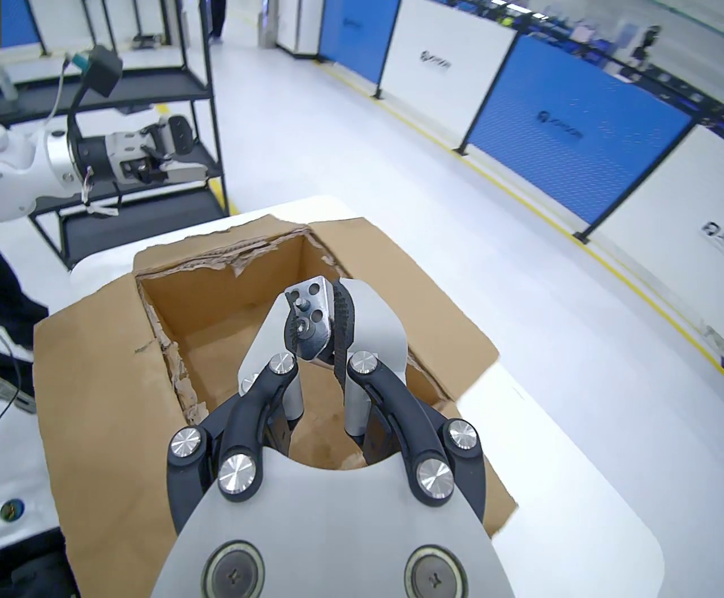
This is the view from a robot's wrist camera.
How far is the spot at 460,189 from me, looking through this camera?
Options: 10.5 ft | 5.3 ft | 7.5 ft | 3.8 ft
7.5 ft
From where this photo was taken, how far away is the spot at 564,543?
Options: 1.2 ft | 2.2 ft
1.2 ft
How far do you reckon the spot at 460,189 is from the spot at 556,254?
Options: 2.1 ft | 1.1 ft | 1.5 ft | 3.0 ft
3.0 ft
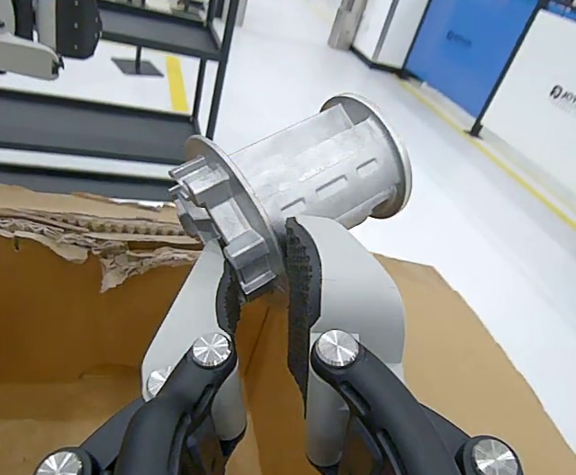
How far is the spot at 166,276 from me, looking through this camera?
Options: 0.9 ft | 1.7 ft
0.9 ft
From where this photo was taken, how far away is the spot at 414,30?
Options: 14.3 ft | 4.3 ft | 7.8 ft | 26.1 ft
14.3 ft
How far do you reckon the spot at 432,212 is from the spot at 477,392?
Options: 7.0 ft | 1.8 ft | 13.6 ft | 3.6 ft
7.0 ft
